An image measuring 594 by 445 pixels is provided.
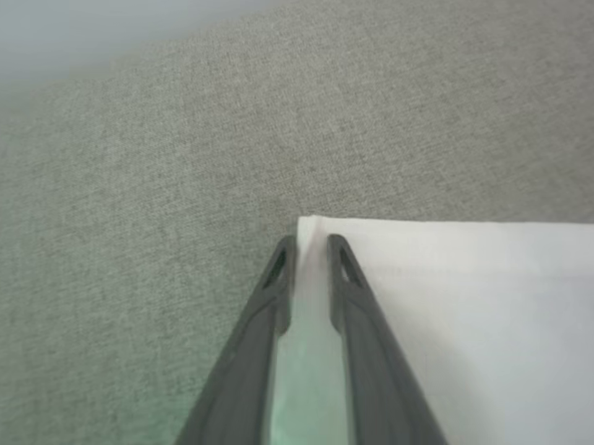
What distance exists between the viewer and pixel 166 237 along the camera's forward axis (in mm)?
103

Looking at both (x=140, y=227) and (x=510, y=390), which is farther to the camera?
(x=140, y=227)

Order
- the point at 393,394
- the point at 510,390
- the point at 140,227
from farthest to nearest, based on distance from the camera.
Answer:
the point at 140,227 > the point at 510,390 > the point at 393,394

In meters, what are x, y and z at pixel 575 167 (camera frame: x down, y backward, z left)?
(-0.020, -0.099, -0.098)

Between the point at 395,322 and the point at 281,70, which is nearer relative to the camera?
the point at 395,322

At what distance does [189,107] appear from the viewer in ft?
0.39

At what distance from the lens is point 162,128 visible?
0.12 metres

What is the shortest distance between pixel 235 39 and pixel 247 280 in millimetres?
104

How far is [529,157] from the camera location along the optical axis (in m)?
0.10

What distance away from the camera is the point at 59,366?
94mm

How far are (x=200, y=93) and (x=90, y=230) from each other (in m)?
0.07

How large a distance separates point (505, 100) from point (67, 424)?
0.19 meters

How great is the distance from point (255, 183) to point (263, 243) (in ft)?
0.07

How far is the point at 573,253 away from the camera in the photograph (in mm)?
91

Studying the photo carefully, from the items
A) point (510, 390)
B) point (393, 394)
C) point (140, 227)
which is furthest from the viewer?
point (140, 227)

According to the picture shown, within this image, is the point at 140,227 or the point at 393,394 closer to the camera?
the point at 393,394

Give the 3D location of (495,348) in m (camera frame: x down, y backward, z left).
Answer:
(0.038, -0.085, -0.060)

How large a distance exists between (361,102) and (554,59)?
3.21 inches

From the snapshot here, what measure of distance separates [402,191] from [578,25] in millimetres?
114

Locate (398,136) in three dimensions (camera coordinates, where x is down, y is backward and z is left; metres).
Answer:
(-0.031, -0.108, -0.037)

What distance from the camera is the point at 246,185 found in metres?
0.11

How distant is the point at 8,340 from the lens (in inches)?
3.87

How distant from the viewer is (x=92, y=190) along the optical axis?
11.2 cm
